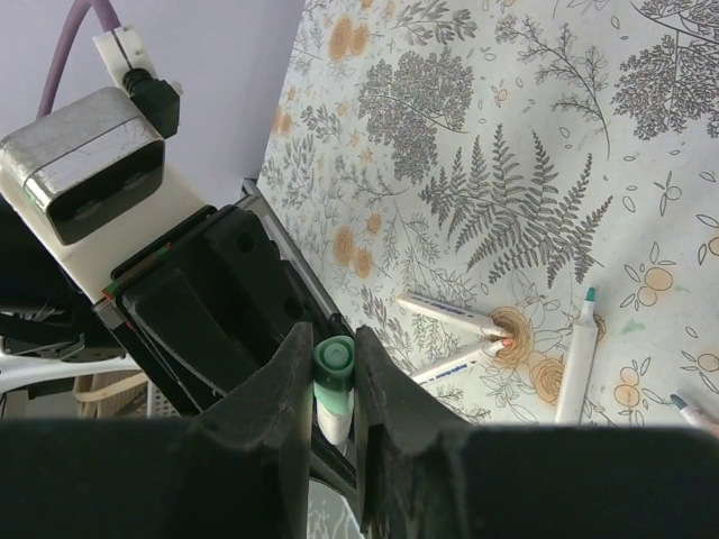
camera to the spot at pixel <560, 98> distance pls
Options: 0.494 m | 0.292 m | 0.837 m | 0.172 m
0.292 m
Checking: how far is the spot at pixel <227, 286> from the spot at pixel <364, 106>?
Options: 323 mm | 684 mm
323 mm
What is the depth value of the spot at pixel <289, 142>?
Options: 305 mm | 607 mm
607 mm
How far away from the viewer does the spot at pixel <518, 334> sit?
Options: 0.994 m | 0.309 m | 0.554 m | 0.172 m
0.309 m
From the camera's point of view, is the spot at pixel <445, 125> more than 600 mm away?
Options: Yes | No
No
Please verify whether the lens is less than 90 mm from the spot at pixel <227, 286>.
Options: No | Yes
No
